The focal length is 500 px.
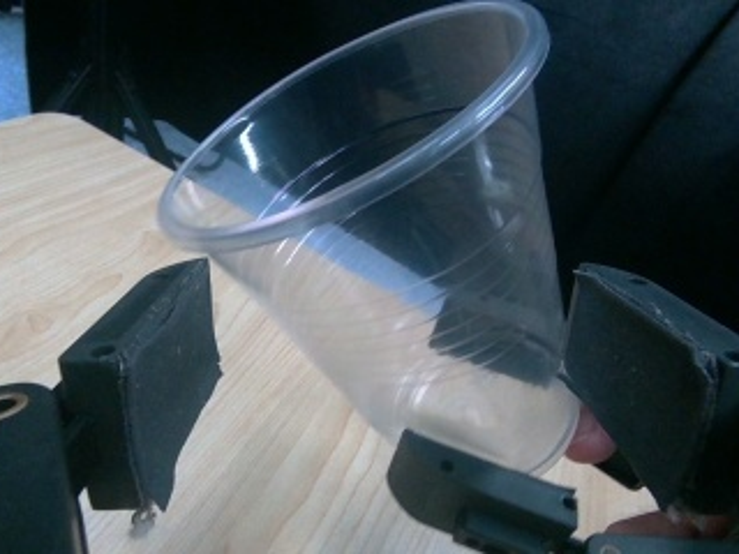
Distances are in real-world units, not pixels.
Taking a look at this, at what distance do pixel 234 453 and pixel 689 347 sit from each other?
22.2cm

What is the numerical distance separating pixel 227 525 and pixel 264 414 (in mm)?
63

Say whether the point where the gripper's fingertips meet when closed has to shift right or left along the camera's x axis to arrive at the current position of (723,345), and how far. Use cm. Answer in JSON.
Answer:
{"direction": "right", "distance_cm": 4.5}

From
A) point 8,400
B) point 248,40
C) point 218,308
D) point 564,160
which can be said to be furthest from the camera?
point 248,40

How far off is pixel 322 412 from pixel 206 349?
202 millimetres

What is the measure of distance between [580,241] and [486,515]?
1.01 metres

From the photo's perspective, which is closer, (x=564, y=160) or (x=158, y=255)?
(x=158, y=255)

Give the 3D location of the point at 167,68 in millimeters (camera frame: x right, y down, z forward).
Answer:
(-550, -568, 1332)

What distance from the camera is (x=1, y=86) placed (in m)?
1.53

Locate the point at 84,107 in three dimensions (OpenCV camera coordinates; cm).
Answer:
(-74.1, -44.1, 125.9)

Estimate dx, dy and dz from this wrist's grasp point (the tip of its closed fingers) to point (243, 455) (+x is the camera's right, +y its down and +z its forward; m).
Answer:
(-0.067, 0.082, 0.133)

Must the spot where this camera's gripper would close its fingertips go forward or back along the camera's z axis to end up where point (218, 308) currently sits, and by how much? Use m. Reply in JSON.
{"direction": "forward", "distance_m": 0.205}

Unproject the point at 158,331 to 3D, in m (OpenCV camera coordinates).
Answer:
(-0.032, 0.008, 0.074)

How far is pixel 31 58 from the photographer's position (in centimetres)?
113.2

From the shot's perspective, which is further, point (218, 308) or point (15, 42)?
point (15, 42)

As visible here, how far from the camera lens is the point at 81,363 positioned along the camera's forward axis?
0.211 ft

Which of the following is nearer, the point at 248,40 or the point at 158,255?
the point at 158,255

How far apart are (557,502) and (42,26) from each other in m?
1.43

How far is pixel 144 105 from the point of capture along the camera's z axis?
4.232 ft

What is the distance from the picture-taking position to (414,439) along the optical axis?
113 millimetres

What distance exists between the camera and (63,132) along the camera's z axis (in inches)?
16.07

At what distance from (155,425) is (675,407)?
0.08m

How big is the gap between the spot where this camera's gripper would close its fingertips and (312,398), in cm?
19.1

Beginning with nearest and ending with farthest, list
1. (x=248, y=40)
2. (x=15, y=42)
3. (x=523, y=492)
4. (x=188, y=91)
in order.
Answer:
(x=523, y=492)
(x=248, y=40)
(x=188, y=91)
(x=15, y=42)

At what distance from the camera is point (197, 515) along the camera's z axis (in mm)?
217

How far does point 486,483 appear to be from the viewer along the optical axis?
107 millimetres

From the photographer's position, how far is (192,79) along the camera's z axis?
4.293ft
